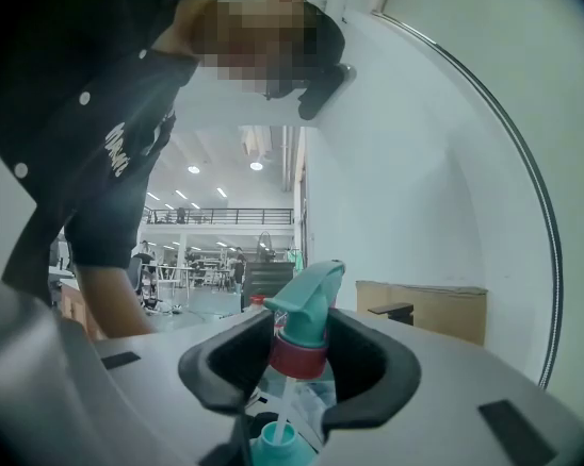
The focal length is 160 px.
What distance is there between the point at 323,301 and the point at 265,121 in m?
1.979

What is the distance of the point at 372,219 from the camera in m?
0.644

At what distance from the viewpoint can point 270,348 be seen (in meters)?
0.088

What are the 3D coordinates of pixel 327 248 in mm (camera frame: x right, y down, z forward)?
(322, 141, 1433)

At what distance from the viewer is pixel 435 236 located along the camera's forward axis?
31.4 cm

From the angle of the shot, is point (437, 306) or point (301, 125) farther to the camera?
point (301, 125)

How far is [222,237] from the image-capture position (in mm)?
6567

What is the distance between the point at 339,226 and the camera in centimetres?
109.7

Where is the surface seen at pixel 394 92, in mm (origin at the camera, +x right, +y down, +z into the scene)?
(357, -504, 396)

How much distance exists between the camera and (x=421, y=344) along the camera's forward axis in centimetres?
4.6

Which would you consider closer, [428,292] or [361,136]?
[428,292]

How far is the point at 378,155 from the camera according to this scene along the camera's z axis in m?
0.568

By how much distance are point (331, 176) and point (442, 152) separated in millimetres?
1040

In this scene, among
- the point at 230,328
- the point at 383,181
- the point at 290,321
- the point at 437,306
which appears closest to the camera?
the point at 230,328

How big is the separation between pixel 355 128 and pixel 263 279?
1438 millimetres

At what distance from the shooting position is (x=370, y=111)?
58.6 centimetres

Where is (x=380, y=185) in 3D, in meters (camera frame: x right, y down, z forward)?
(0.350, -0.188, 0.571)

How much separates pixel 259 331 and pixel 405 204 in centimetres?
52.8

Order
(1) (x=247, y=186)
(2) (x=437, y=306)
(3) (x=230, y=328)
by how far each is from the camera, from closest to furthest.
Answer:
(3) (x=230, y=328), (2) (x=437, y=306), (1) (x=247, y=186)

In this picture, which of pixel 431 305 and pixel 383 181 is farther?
pixel 383 181

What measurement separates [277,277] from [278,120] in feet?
5.485

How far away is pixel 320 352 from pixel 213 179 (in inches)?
285.14

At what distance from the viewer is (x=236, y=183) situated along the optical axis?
21.320 ft
